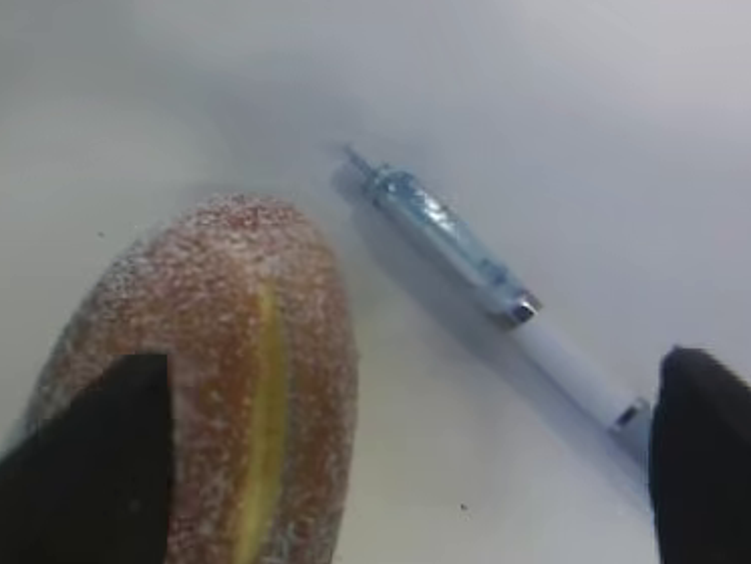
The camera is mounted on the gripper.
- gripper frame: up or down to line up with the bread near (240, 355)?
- To aim directly at the bread near (240, 355), the end effector must shift, in its own frame, down.
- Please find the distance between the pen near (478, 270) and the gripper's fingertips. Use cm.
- Close to 12.0cm.
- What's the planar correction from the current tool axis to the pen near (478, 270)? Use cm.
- Aligning the claw with the pen near (478, 270) in the gripper's frame takes 1.7cm to the right and 3.8cm down.
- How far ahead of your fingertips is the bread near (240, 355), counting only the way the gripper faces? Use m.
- Close to 0.053m.
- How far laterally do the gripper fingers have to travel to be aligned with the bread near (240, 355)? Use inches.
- 1.2in to the left to line up with the bread near (240, 355).
